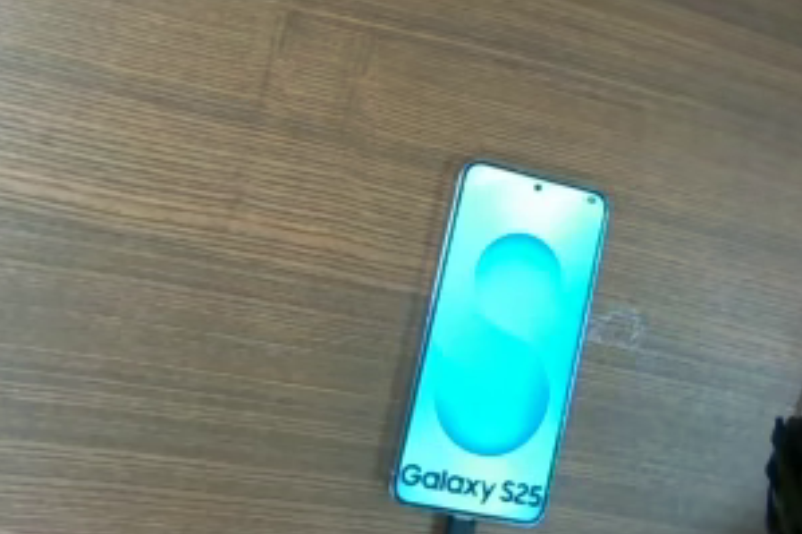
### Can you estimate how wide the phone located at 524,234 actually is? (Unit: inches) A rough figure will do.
roughly 3 inches

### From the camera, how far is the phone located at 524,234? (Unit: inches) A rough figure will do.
roughly 15 inches

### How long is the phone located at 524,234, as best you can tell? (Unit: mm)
roughly 145 millimetres

